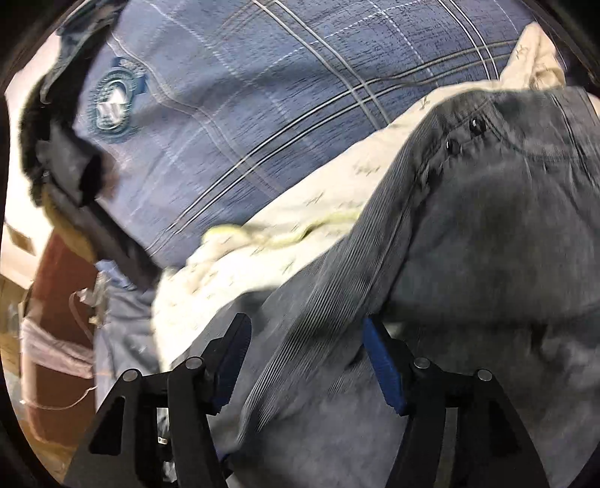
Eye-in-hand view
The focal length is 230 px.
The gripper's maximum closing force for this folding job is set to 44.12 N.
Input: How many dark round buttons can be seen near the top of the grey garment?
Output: There are two dark buttons.
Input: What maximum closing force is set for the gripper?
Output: 44.12 N
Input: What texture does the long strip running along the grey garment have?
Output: Ribbed, with fine parallel lines
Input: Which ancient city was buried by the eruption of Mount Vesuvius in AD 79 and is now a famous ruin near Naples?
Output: Pompeii
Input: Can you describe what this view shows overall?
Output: A black two-fingered gripper is held over a dark grey garment with a ribbed strip and dark buttons. Beneath and beyond it are cream fabric with a small print and blue checked fabric. Off to the left, the background is cluttered and blurry, with a reddish-brown surface and some dark items.
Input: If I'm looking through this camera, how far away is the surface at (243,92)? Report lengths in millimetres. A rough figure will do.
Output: 198
